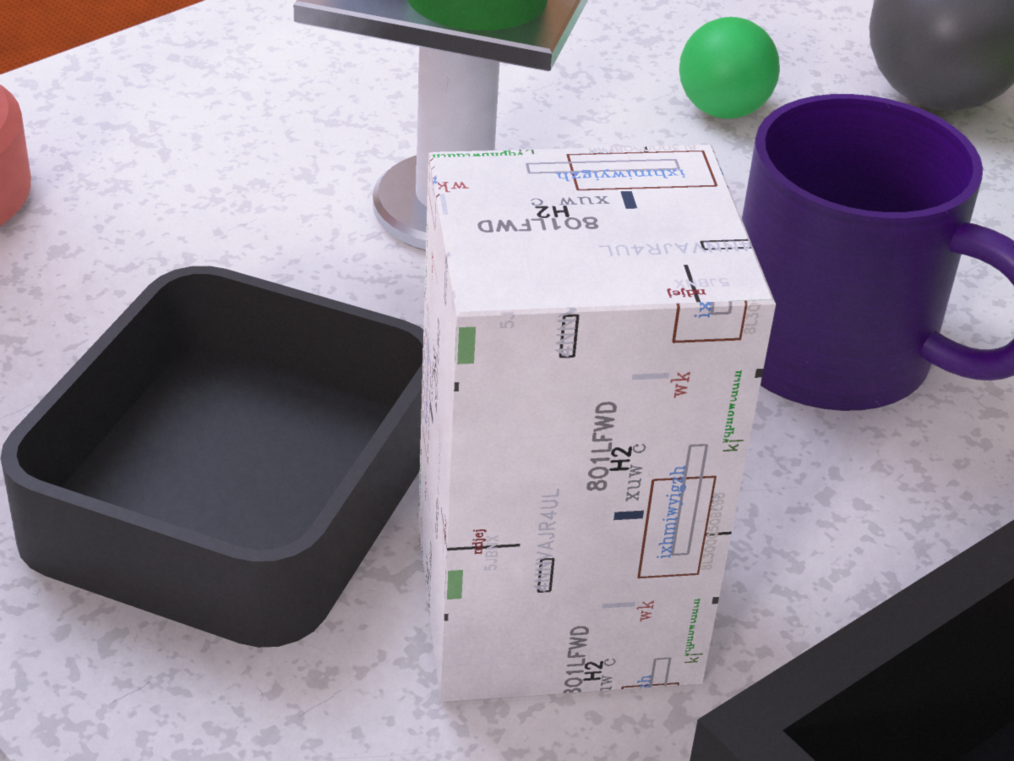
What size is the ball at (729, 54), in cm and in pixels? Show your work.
True size ≈ 3.9 cm
Edges: (729, 17), (729, 117)
Apparent size = 117 − 17 = 100 px
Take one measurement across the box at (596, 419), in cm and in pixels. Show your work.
True size ≈ 14.6 cm
Edges: (589, 691), (604, 148)
Apparent size = √((604 − 589)² + (691 − 148)²) = 543 px
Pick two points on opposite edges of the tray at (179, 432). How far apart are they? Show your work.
True size ≈ 10.5 cm
Edges: (52, 388), (396, 507)
Apparent size = √((396 − 52)² + (507 − 388)²) = 364 px
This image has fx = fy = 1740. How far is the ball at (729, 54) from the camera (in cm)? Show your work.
Depth = focal length × true size ÷ apparent size = 1740 × 3.9 ÷ 100 = 67.9 cm
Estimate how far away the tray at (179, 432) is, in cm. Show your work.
Depth = focal length × true size ÷ apparent size = 1740 × 10.5 ÷ 364 = 50.2 cm
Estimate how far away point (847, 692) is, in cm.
38.0
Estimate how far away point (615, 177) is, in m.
0.423
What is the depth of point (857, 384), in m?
0.558
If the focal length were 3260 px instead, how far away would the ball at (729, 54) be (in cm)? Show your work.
Depth = focal length × true size ÷ apparent size = 3260 × 3.9 ÷ 100 = 127.1 cm
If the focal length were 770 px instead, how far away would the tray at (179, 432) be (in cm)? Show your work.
Depth = focal length × true size ÷ apparent size = 770 × 10.5 ÷ 364 = 22.2 cm
